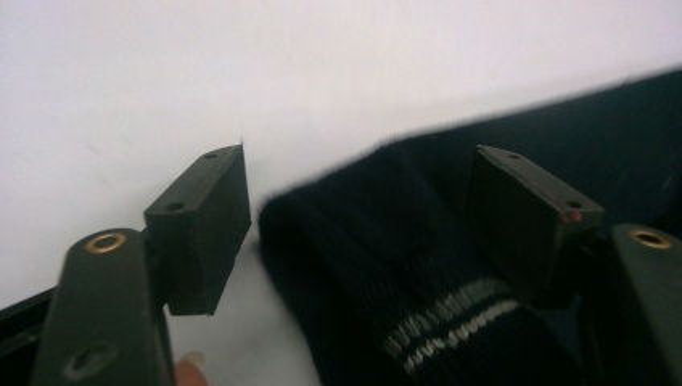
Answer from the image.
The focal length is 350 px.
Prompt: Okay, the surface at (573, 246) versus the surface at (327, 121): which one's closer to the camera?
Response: The surface at (573, 246).

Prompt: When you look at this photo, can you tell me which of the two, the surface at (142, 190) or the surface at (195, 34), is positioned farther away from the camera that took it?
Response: The surface at (195, 34).

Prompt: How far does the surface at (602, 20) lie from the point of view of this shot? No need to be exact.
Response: About 10 inches.

